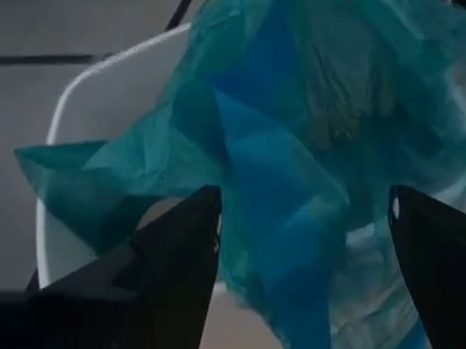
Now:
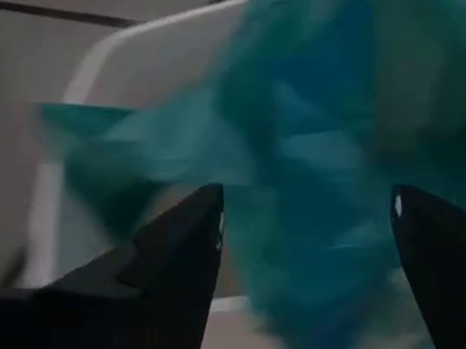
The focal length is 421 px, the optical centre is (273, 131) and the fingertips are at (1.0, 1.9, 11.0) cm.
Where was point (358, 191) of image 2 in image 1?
[304, 175]
